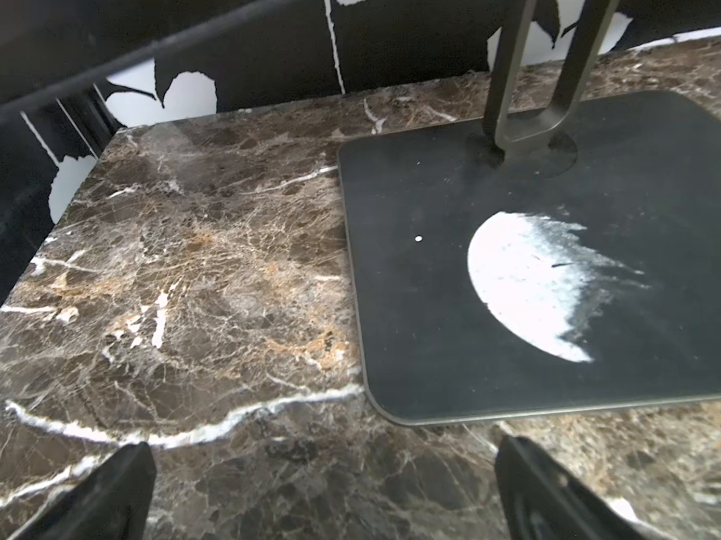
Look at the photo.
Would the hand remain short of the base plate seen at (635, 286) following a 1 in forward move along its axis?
yes
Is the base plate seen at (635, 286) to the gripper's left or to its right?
My answer: right.
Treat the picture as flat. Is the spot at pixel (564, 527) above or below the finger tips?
In the picture, the spot at pixel (564, 527) is below the finger tips.
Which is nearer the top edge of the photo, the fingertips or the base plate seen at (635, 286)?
The base plate seen at (635, 286) is nearer the top of the photo than the fingertips.
